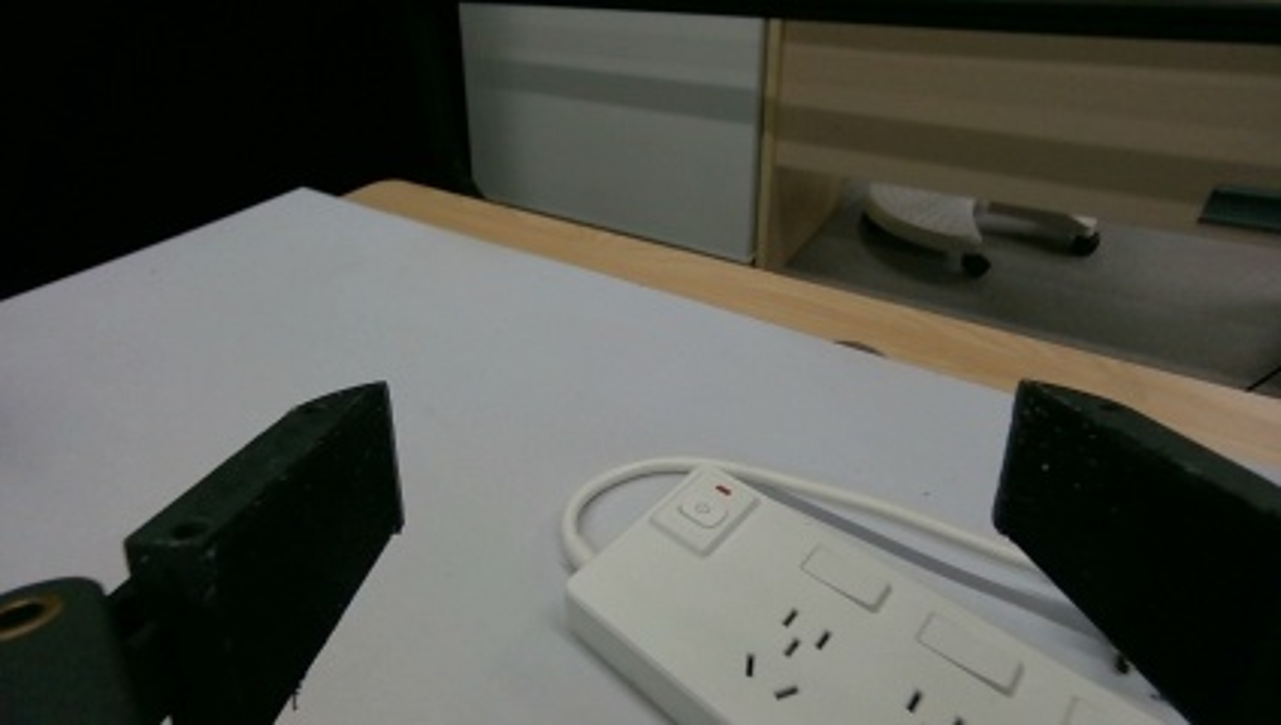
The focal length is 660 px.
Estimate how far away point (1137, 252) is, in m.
1.823
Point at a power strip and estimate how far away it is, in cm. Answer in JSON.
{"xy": [753, 620], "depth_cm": 22.4}
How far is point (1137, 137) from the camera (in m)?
1.150
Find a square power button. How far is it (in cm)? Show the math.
Pixel: (708, 505)
Edges: (683, 486), (726, 529)
Apparent size = sqrt((726 - 683)^2 + (529 - 486)^2) = 61 px
Actual size ≈ 2.6 cm
Depth = focal length * actual size / apparent size = 660 * 2.6 / 61 = 28.1 cm
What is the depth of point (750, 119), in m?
1.434
